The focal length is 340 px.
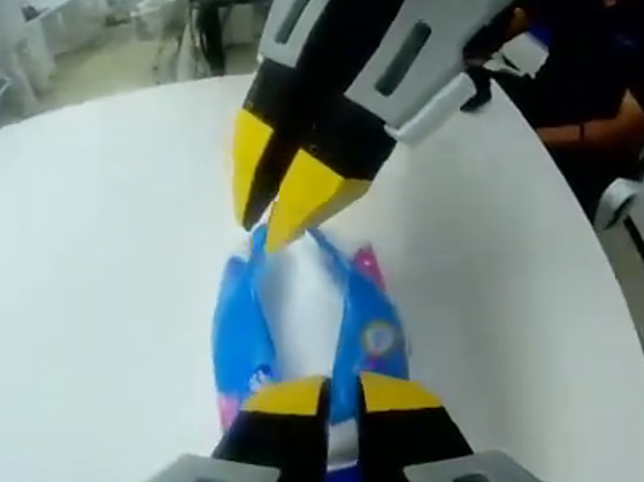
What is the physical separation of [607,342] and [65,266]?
0.457 metres

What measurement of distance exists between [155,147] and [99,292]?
7.01 inches

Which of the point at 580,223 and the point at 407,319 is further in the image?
the point at 580,223

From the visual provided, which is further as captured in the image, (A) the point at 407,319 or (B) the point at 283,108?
(A) the point at 407,319

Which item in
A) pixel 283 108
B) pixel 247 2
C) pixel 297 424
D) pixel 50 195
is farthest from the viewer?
pixel 247 2

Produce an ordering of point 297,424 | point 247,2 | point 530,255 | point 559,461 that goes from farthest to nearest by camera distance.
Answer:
point 247,2 > point 530,255 > point 559,461 > point 297,424

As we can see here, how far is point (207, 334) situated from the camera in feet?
0.691

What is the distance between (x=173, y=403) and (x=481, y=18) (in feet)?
0.790

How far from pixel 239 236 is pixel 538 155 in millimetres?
321

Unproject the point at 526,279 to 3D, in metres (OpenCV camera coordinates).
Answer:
(0.156, 0.031, 0.226)

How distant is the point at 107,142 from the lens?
13.72 inches

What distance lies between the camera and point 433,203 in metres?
0.273

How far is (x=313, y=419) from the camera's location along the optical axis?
0.080 m

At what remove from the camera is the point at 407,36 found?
8.6cm

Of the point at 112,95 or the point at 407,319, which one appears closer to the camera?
the point at 407,319

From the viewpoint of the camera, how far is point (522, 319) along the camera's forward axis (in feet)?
0.677

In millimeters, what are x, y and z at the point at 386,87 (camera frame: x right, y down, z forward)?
(20, -47, 96)

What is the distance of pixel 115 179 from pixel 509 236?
1.245ft

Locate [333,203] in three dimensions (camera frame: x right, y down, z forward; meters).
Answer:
(0.004, -0.013, 0.115)

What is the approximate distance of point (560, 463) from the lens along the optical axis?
141 mm

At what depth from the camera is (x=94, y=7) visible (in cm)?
267.5

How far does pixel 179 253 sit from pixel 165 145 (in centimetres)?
15.4

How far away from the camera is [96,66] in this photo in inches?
95.22
